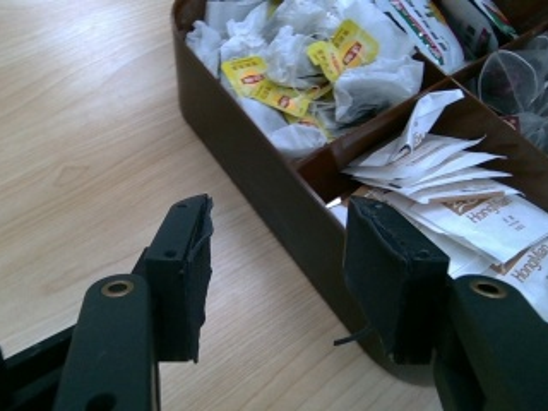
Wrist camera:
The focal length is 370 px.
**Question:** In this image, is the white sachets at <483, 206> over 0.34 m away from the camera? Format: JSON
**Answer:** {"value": false}

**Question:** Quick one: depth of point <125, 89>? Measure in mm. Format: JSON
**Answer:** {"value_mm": 251}

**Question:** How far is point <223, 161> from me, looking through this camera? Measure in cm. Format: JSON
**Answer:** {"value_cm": 22.3}

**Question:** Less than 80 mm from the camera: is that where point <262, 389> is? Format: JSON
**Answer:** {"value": false}

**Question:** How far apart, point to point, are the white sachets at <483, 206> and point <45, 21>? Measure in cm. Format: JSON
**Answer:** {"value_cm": 32.7}

